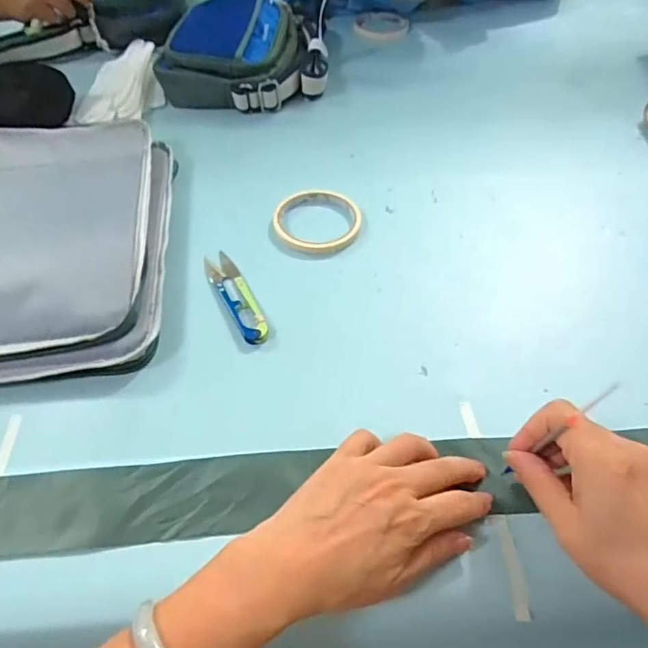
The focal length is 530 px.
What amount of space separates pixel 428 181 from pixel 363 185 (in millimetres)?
73

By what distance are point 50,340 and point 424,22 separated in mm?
737

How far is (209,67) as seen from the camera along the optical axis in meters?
0.653

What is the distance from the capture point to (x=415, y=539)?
308 mm

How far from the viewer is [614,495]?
0.277 metres

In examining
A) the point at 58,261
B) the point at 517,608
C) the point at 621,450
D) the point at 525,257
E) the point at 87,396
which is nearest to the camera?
the point at 621,450

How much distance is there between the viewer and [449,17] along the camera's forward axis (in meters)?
0.835

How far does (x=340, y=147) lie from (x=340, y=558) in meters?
0.479

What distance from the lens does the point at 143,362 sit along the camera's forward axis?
1.433 ft

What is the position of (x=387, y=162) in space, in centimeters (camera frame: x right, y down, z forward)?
(7.3, -18.7, 61.4)

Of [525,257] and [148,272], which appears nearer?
[148,272]

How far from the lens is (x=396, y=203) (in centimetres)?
56.8

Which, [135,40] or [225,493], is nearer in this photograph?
[225,493]

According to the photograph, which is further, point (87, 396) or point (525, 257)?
point (525, 257)

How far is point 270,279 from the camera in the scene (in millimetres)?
496

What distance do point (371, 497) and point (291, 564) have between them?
5.9 centimetres

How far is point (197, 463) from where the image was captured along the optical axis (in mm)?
386

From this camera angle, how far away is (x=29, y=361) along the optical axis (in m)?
0.414

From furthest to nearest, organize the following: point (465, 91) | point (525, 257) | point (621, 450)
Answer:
1. point (465, 91)
2. point (525, 257)
3. point (621, 450)

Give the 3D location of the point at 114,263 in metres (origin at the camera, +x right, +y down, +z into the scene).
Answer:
(-0.183, -0.053, 0.464)

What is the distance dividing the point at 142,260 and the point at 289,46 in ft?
1.378

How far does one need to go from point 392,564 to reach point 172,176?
0.467 metres

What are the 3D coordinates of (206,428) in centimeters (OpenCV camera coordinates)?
(-9.2, 8.2, 41.7)
